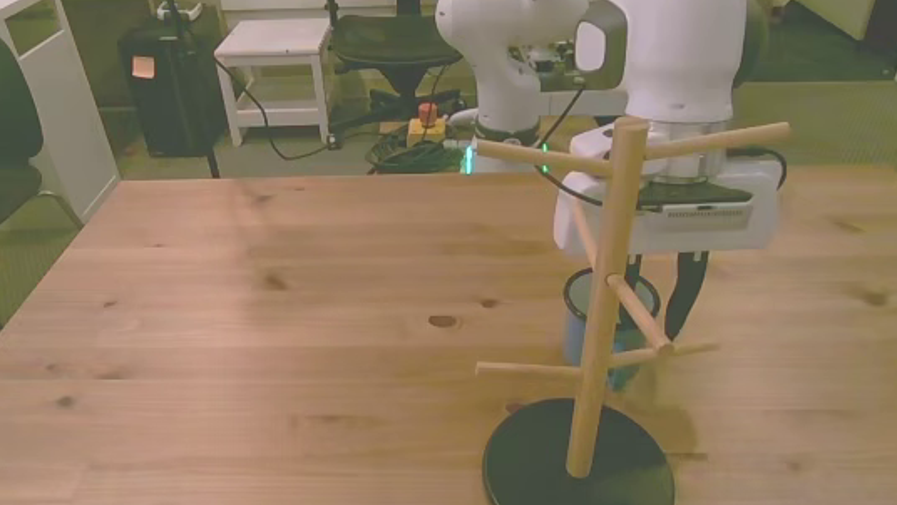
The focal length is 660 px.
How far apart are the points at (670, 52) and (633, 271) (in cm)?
19.9
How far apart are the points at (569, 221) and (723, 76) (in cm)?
16.8
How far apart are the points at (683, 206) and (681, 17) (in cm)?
16.5
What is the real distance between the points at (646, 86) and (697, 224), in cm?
13.6
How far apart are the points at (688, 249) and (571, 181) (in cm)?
13.1
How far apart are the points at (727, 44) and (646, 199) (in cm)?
14.2
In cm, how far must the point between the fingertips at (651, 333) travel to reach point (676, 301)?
4.2
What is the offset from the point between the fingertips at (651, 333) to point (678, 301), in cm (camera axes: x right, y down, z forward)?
1.7, -3.4, -2.2
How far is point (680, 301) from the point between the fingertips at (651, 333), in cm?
4.4
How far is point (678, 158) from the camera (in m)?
0.540
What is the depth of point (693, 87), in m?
0.524
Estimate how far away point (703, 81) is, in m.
0.522
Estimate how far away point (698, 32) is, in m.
0.508
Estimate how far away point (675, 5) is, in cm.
51.0
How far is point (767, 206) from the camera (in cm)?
58.4
